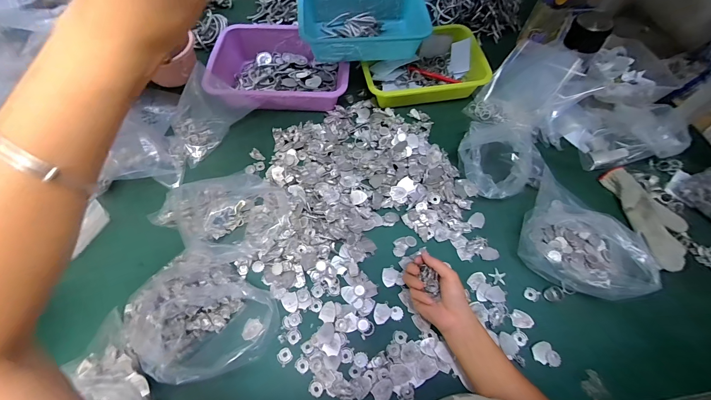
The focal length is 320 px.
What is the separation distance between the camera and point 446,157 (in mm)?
628

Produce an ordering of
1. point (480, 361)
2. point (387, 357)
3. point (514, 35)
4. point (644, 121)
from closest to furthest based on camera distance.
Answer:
point (480, 361), point (387, 357), point (644, 121), point (514, 35)

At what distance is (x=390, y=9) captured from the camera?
868 millimetres

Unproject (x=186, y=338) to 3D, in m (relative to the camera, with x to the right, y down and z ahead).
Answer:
(-0.251, 0.206, 0.470)

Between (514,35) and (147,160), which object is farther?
(514,35)

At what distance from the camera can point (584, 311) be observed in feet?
1.691

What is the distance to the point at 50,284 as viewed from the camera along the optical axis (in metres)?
0.201

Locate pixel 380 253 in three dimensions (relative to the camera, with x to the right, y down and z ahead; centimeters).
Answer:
(4.3, 9.4, 55.7)

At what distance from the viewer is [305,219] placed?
55.2 centimetres

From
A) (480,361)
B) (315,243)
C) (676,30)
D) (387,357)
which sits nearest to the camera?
(480,361)

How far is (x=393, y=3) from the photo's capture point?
2.841 ft

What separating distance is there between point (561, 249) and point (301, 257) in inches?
17.72

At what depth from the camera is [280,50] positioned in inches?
31.96

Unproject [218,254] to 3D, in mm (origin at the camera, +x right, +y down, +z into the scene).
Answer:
(-238, 95, 545)

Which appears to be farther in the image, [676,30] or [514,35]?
[676,30]

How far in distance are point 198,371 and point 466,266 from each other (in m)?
0.433

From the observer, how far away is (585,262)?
536mm

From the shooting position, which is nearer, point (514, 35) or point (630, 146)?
point (630, 146)

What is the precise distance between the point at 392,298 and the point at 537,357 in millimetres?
227

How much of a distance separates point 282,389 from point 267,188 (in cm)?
33.8

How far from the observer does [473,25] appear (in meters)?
0.853

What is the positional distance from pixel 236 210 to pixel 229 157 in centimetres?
13.3

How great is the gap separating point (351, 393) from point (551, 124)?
0.636 meters
